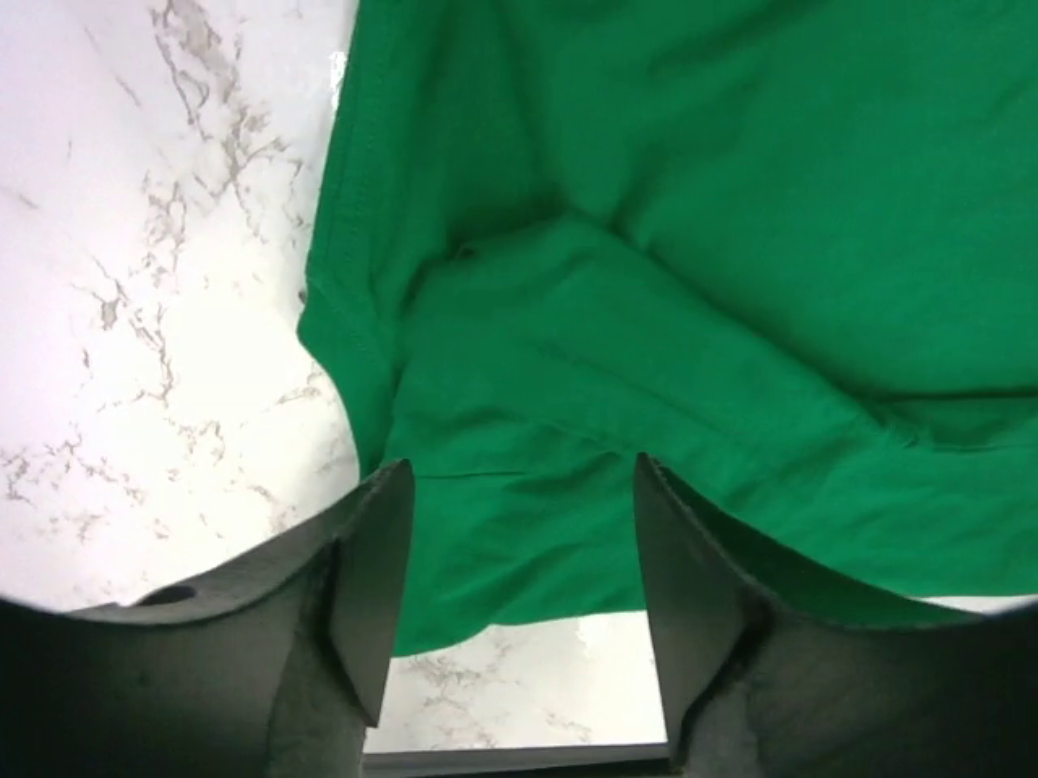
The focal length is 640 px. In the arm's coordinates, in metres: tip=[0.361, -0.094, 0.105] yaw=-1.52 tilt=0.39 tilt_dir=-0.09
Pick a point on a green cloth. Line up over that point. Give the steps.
Green cloth: pixel (722, 239)
Going straight down, the gripper lands at: (510, 339)
Offset right in the picture ≈ 0.070 m
Offset up in the picture ≈ 0.033 m
Picture right, in the arm's axes = (cos(yaw), sin(yaw)) = (cos(-1.52), sin(-1.52)) = (0.051, -0.999)
Picture up, in the arm's axes = (-sin(yaw), cos(yaw)) = (0.999, 0.051)
Move = offset right × picture right + offset up × picture up = 0.070 × (0.051, -0.999) + 0.033 × (0.999, 0.051) = (0.037, -0.068) m
Goal = tip + move = (0.361, -0.094) + (0.037, -0.068) = (0.398, -0.162) m
Length of the move = √(0.037² + (-0.068)²) = 0.077 m
Lined up before moving (within 0.02 m)? 0.077 ≥ 0.02, so no
